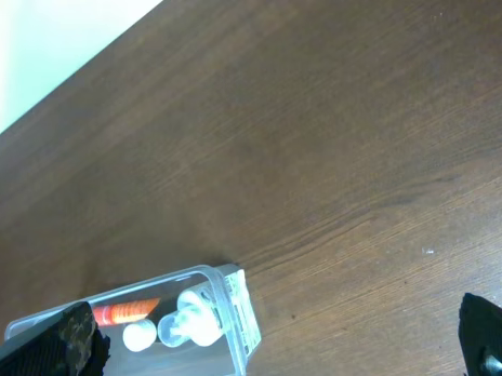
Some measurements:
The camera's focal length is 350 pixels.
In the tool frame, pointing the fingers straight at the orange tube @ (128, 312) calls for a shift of 18.4 centimeters to the left and 27.2 centimeters down.
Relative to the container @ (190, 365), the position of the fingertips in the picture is higher.
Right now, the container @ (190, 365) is 44.4 centimeters from the gripper tips.
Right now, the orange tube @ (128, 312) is 43.7 centimeters from the gripper tips.
